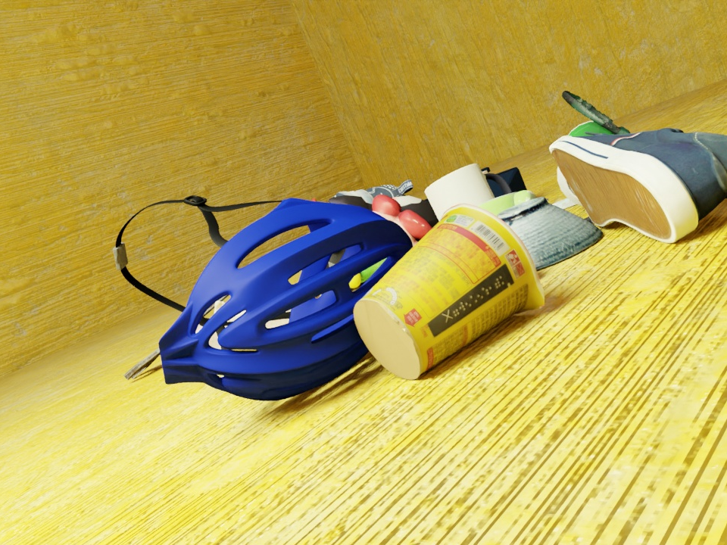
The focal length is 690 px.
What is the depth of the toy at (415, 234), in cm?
92.9
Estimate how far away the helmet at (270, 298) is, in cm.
57.9
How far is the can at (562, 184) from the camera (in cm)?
91.5
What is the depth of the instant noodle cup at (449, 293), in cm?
51.4
